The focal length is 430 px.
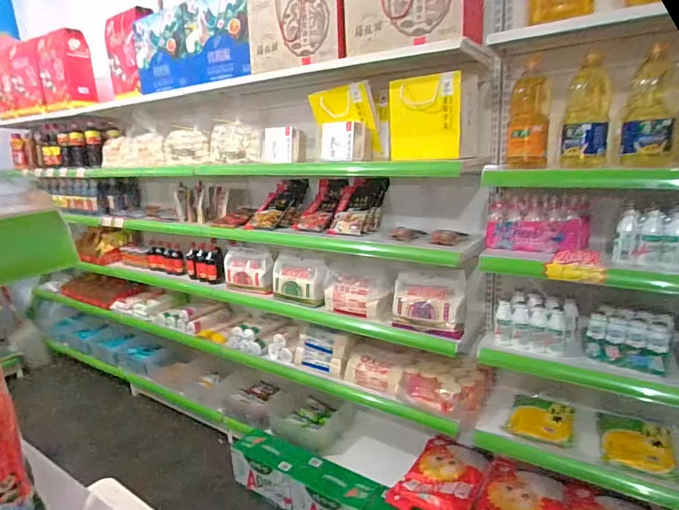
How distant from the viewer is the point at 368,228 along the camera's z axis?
1.757 meters

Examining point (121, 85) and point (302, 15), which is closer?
point (302, 15)

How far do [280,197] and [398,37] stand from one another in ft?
3.103

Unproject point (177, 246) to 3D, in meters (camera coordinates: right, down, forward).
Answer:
(-0.934, -0.050, 2.504)

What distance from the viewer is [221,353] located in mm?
2294

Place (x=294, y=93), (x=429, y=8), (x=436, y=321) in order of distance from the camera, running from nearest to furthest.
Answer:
1. (x=429, y=8)
2. (x=436, y=321)
3. (x=294, y=93)

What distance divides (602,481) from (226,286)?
1.725 meters

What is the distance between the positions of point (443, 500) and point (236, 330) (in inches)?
47.36

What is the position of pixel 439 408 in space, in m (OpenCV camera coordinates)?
(0.356, 0.547, 1.547)

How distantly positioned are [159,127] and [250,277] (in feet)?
3.691

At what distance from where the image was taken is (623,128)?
111.7 cm

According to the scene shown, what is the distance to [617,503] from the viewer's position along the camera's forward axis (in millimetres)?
1409

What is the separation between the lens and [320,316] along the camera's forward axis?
186.4cm

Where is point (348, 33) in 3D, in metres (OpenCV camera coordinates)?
(0.031, -0.745, 1.460)

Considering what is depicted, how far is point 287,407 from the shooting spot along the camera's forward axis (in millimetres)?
2276

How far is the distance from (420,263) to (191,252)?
1338mm

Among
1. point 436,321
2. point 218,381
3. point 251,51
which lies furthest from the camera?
point 218,381

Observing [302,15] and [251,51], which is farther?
[251,51]

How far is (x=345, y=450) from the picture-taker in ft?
7.037

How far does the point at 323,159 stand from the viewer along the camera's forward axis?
1.621 metres

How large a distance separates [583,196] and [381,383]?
38.24 inches

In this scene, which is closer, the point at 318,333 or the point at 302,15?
the point at 302,15

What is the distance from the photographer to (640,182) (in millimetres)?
1009
